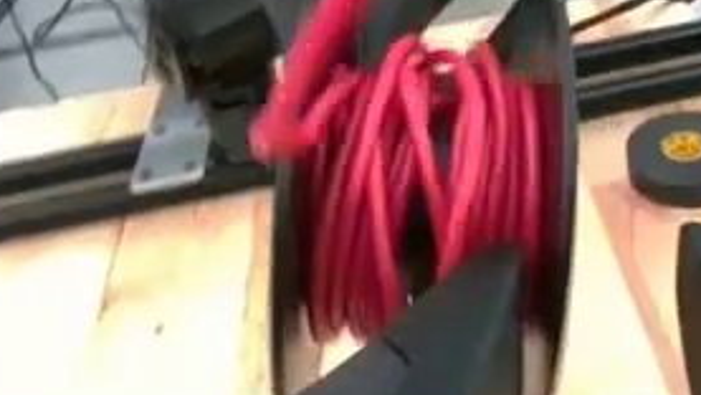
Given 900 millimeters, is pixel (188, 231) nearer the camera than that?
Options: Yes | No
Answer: Yes
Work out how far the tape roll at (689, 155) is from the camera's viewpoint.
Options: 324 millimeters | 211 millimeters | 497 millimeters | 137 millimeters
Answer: 497 millimeters
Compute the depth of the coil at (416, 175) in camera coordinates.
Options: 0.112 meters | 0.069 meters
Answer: 0.112 meters
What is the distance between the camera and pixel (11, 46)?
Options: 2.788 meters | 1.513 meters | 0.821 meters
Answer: 2.788 meters
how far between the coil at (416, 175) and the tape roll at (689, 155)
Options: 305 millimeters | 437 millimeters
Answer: 437 millimeters
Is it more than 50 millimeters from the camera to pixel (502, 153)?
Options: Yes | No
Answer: Yes
